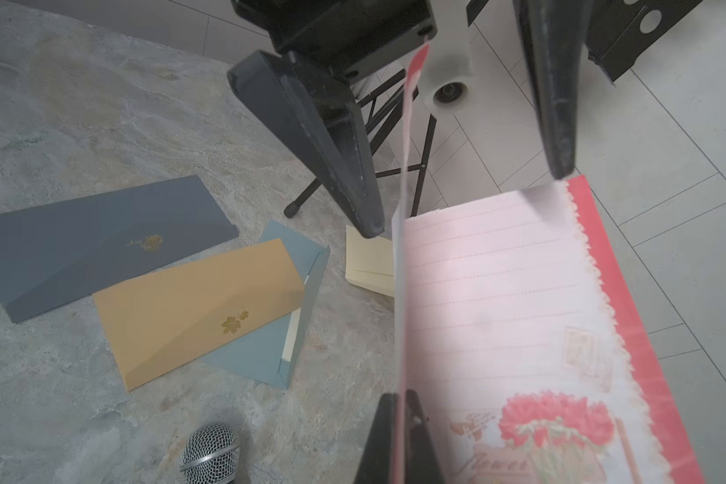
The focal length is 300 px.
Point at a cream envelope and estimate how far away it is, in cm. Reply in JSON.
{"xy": [175, 312], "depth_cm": 35.3}
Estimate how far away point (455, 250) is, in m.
0.121
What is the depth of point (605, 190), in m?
0.498
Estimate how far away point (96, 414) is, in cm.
27.8
